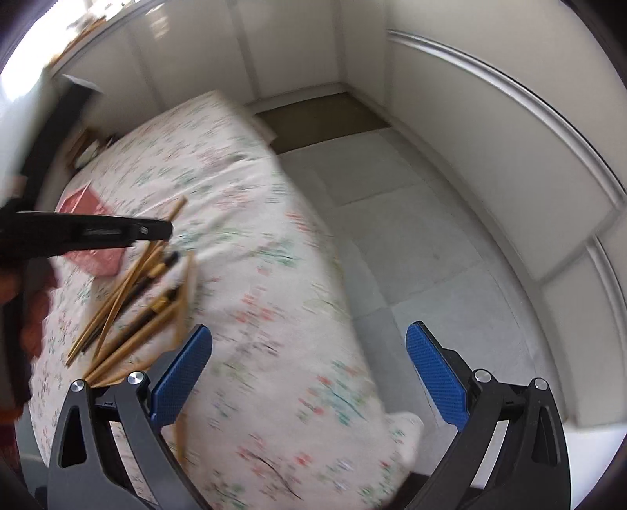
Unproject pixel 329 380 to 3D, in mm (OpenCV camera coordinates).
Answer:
(14, 84, 153)

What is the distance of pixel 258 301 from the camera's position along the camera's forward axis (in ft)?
0.627

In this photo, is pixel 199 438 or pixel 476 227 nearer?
pixel 199 438

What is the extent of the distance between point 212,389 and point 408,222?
0.572m

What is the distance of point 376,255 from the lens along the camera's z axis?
0.550m

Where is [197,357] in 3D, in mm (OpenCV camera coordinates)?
(-49, 43, 92)

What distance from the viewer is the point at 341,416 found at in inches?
5.48

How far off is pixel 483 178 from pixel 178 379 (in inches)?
25.42

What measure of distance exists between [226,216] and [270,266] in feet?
0.274

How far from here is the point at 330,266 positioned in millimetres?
218

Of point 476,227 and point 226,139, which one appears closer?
point 226,139

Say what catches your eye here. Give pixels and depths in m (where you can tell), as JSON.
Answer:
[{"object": "basket", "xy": [100, 261]}, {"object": "grey tiled floor", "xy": [412, 235], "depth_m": 0.562}]

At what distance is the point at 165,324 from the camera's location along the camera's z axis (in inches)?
7.59

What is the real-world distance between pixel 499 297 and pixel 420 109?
55.6 cm

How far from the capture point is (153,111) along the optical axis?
2.338ft

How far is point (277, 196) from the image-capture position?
246 mm

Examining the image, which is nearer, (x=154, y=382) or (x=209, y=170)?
(x=154, y=382)

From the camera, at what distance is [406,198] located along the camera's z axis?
620 millimetres
